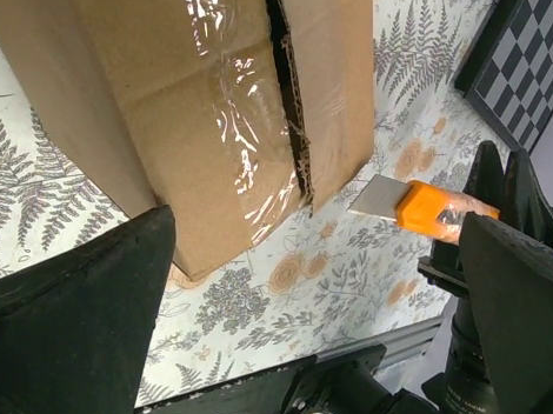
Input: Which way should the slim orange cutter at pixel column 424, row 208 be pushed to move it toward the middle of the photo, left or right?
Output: left
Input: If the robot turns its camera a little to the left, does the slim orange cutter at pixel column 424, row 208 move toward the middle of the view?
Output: no
